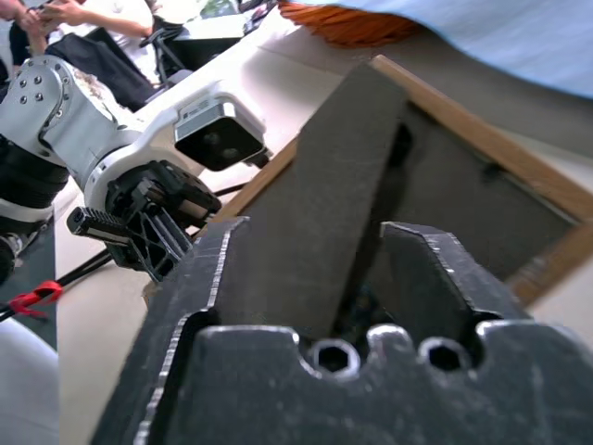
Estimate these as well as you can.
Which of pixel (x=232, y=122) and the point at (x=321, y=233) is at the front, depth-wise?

the point at (x=321, y=233)

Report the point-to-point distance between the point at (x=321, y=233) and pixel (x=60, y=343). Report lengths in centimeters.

30.3 centimetres

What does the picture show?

It shows a close view past a dark gripper toward a wood-edged dark object on a pale surface, with another robot arm at the left.

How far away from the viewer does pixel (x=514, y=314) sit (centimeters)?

6.2 centimetres

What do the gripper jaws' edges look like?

The dark jaws have worn, scuffed edges where shiny silver shows through.

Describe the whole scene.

A dark gripper with two jaws fills the foreground, above a pale surface holding a dark panel or shallow tray with a wooden border. Another robot arm, white and black with a camera mounted on it, reaches in from the left. Light blue and orange materials lie at the top, and a person's hands and a tripod are partly visible in the upper left.

